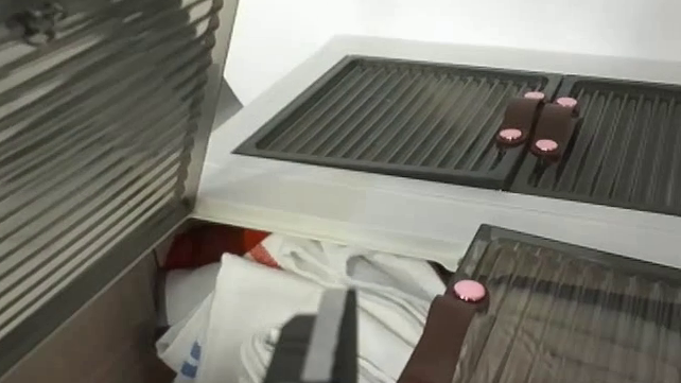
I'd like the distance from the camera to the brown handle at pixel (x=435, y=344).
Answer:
I'd say 14 in.
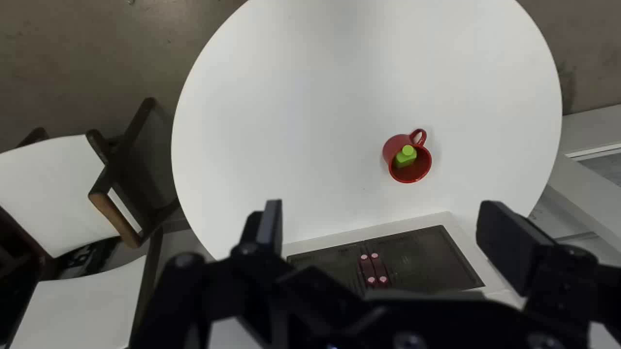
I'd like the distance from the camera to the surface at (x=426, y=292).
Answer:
I'd say 28 in.
